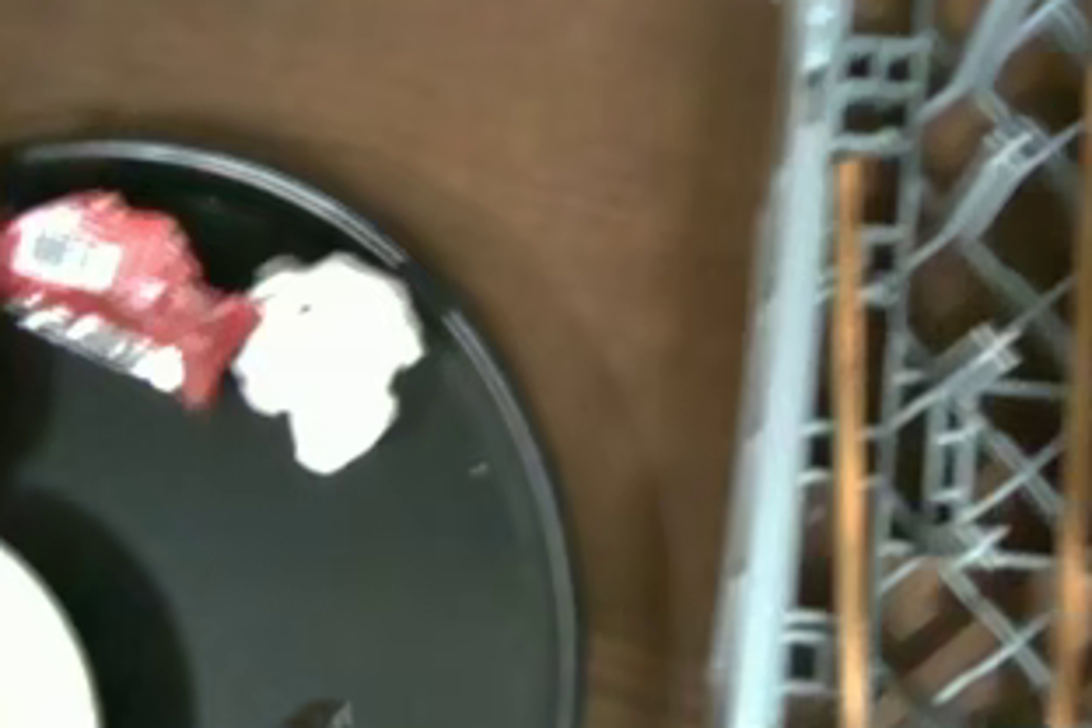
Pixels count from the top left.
**Question:** Project the centers of the stick at column 1090, row 257 and the white tissue at column 334, row 341 onto the image's horizontal axis. Which end of the resulting interval, right or left, comes from the white tissue at column 334, row 341?
**Answer:** Left.

**Question:** To list the stick at column 1090, row 257 after the white tissue at column 334, row 341 when naming things across the image from one edge to the other, which edge, right or left, do you begin at?
**Answer:** Left.

